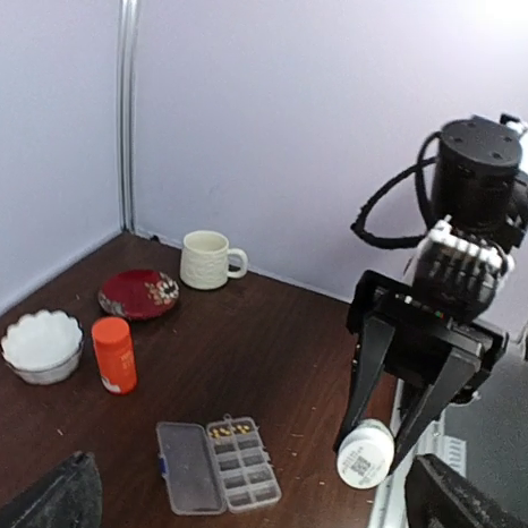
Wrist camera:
[request] Which direction, right or left, takes the gripper closer to the orange bottle seen at (112, 348)?
[reply] left
[request] would the small white bottle seen at (365, 458) travel farther from the camera or closer to it on its way to the orange bottle seen at (112, 348)?
[reply] farther
[request] Seen in this image, does the gripper lie right or left of the small white bottle seen at (365, 458)?
[reply] left
